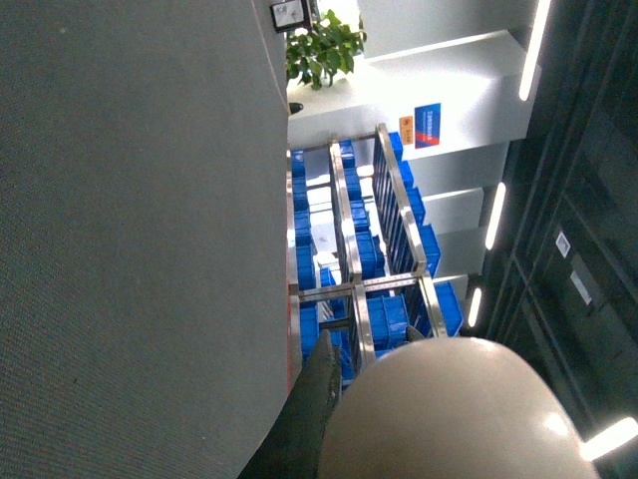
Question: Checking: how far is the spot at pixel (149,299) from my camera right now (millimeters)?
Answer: 318 mm

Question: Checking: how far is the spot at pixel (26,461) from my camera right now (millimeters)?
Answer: 190 mm

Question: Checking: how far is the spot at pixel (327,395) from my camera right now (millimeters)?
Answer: 83 mm

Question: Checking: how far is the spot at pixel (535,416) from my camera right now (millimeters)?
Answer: 68 mm

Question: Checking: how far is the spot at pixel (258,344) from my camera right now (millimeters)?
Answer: 598 mm

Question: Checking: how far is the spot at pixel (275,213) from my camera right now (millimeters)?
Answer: 892 mm

